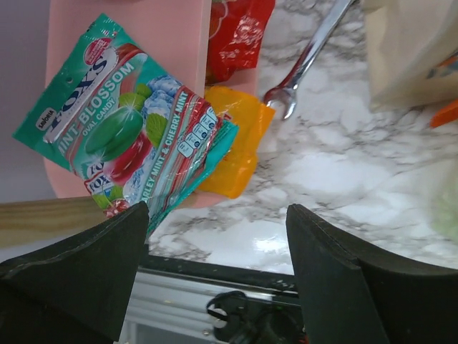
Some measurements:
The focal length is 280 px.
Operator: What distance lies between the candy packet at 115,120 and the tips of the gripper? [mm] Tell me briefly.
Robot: 125 mm away.
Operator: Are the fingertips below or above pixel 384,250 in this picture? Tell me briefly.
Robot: The fingertips appear above pixel 384,250 in the picture.
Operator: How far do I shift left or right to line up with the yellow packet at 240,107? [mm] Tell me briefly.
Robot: Best guess: 18 mm to the right.
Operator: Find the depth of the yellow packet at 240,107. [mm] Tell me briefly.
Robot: 335 mm or so.
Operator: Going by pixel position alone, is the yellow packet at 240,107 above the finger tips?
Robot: Yes.
